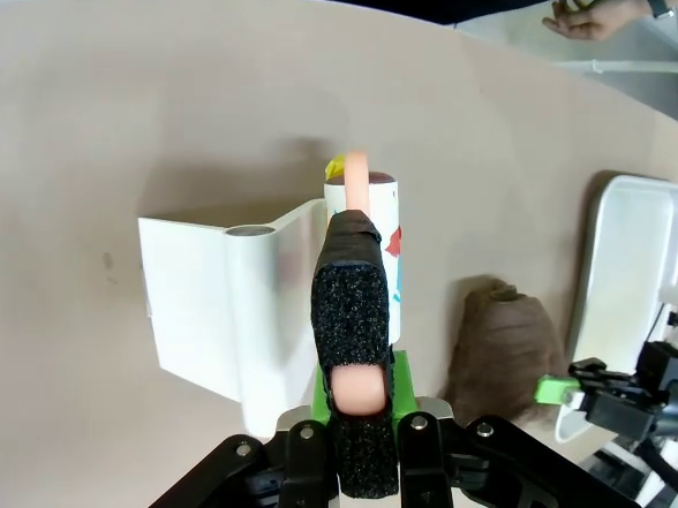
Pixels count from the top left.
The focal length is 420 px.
Find the distance between the white angled stand near (206, 310) and the camera. Answer in a sentence.
Answer:
The depth of the white angled stand near (206, 310) is 21.7 cm.
From where this photo was taken, how far away is the surface at (288, 335)? Answer in a sentence.
Answer:
From the lens, the surface at (288, 335) is about 20.5 cm away.
Is the surface at (159, 35) at less than 10 cm from the camera? Reply YES or NO.
Answer:
NO
